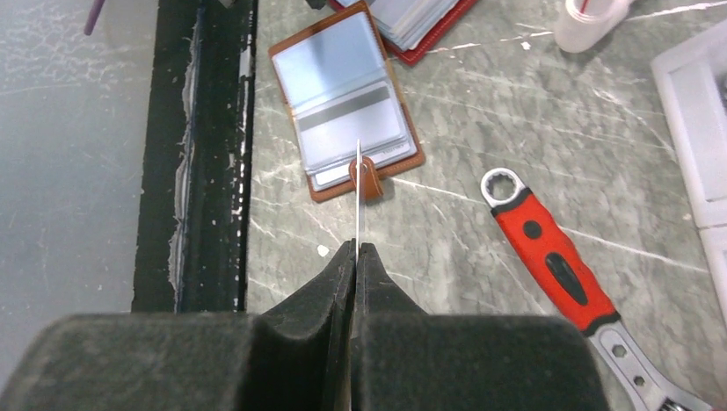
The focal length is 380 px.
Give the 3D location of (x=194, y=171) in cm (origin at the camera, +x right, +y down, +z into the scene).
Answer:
(-16.8, -3.4, 38.3)

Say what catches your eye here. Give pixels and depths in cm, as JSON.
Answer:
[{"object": "wrench", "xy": [556, 259], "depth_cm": 26.6}]

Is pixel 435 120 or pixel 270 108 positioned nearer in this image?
pixel 435 120

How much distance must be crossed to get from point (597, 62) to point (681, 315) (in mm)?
197

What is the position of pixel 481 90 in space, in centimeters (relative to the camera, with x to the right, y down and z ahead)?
(10.0, -9.8, 31.9)

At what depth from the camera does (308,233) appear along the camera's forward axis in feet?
1.11

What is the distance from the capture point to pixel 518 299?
0.28 m

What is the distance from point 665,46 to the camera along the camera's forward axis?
0.937 ft

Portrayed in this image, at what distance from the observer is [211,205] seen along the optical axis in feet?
1.22

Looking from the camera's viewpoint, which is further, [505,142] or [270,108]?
[270,108]

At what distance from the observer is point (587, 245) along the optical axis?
0.904 ft

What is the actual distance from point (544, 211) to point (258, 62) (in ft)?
0.99

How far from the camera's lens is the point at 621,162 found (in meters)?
0.28

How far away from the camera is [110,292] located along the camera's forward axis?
14.98 inches

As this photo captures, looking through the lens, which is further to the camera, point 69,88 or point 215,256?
point 69,88

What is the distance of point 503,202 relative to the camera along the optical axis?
288mm

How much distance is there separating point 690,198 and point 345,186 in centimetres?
24.5

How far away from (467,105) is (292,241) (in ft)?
0.63
